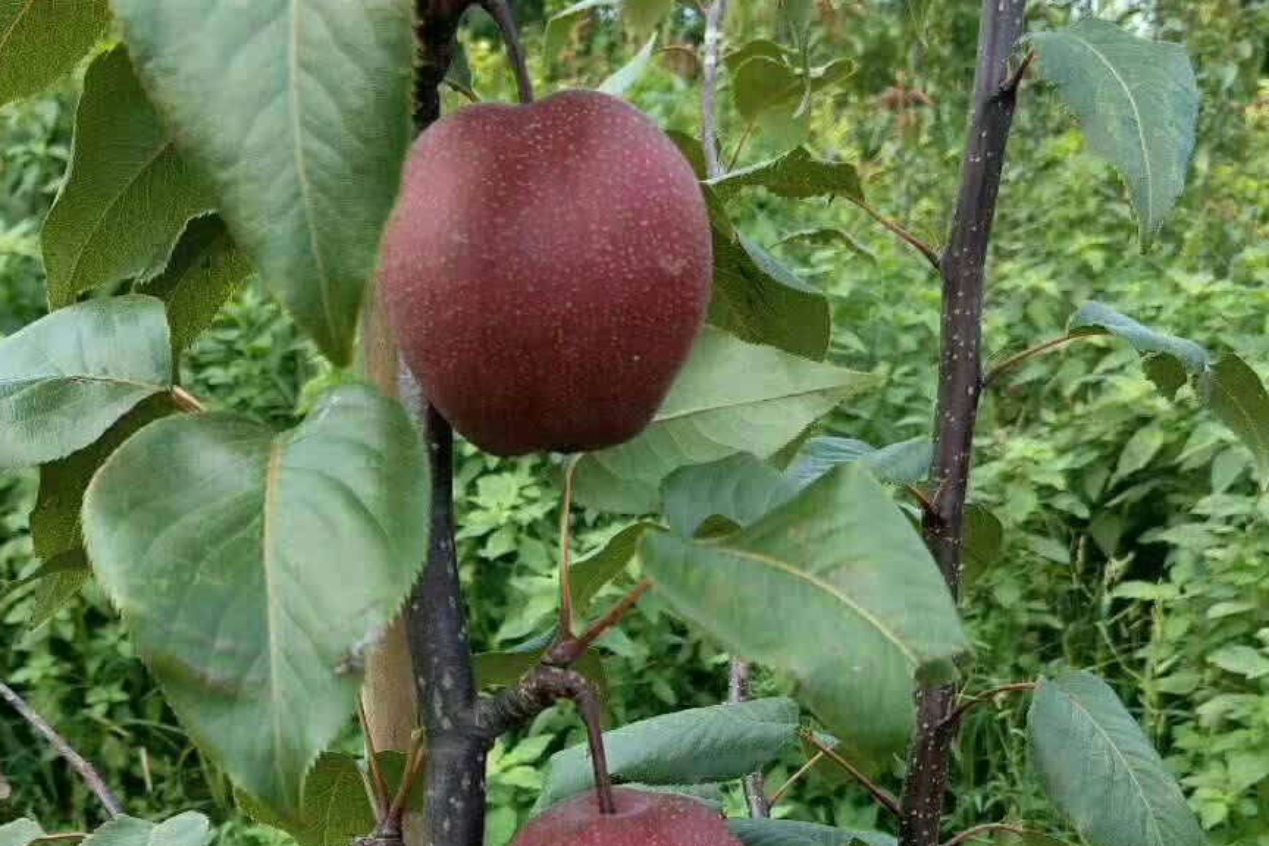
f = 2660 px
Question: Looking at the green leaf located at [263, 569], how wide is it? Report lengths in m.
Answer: approx. 0.067 meters

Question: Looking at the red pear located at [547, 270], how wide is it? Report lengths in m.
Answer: approx. 0.072 meters

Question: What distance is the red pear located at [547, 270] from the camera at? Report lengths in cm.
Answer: approx. 57.3 centimeters

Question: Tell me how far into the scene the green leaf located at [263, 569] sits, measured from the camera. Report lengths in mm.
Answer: approx. 543 millimeters

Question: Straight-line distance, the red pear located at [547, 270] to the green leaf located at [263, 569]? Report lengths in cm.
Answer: approx. 9.4 centimeters

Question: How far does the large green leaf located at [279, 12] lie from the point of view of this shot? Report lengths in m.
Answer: approx. 0.514 meters

